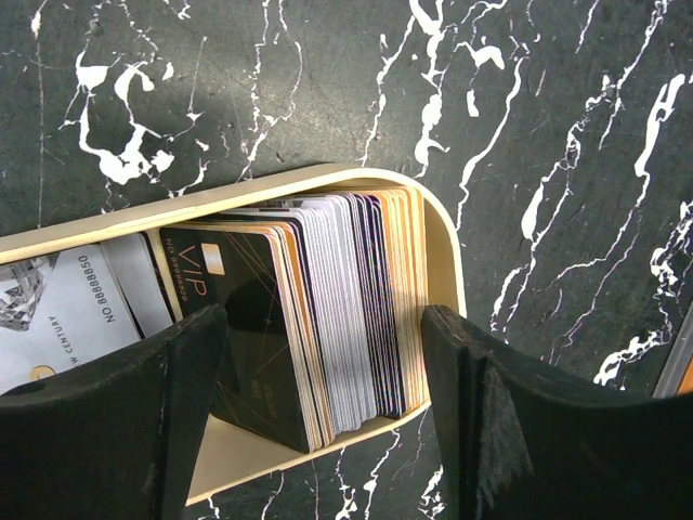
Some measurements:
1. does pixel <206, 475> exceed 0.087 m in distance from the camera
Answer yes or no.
Yes
